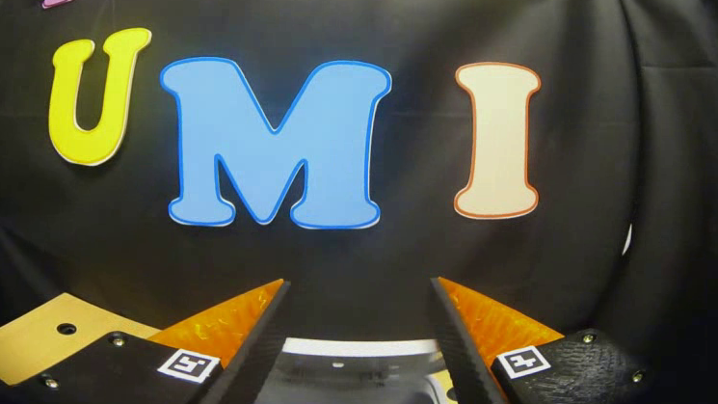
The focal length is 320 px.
What's the z-distance of the spot at (260,307) from the camera? Use centimetres. Round it. Answer in JSON.
=> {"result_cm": 13}
What's the z-distance of the spot at (288,272) from the camera? Use centimetres. Round it. Answer in JSON.
=> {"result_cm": 48}
What's the z-distance of the spot at (500,350) from the camera? Use centimetres. Round it. Answer in JSON.
=> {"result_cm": 9}
What's the z-distance of the spot at (427,169) from the camera? Use centimetres. Round it. Answer in JSON.
=> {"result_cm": 45}
